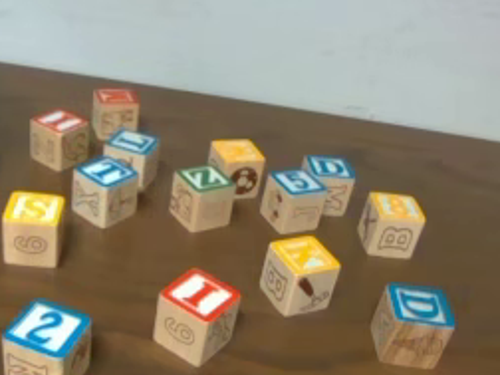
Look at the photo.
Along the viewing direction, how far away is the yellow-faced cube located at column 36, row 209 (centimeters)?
That's 35.4 cm.
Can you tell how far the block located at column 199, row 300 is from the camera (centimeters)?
31.2 cm or so.
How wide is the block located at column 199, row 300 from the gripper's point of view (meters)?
Close to 0.043 m.
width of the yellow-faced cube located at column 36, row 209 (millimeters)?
Something like 32 mm.
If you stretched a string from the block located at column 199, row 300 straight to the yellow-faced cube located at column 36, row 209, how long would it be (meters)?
About 0.109 m apart.
